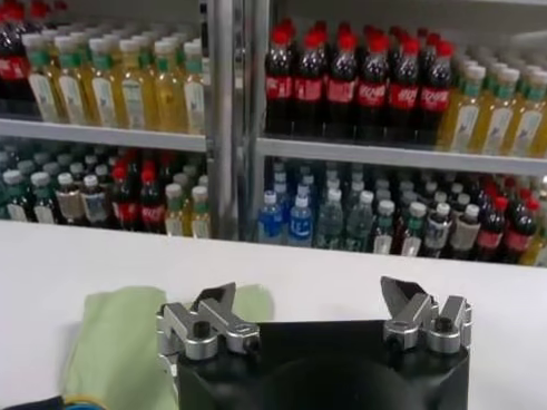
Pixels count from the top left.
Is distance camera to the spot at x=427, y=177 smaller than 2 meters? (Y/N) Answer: Y
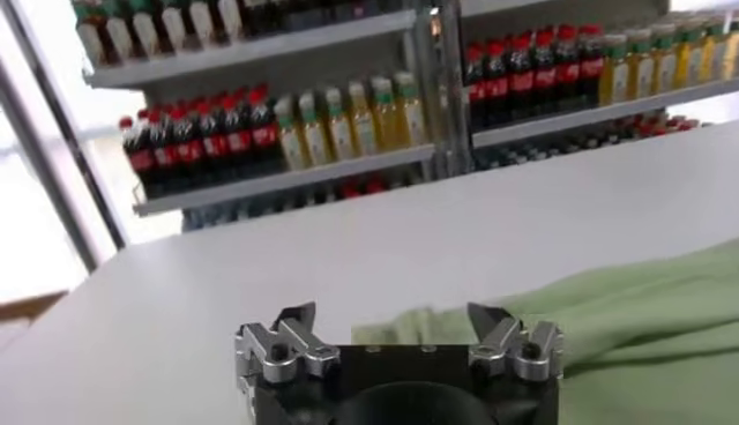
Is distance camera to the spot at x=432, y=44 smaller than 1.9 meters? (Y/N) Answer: Y
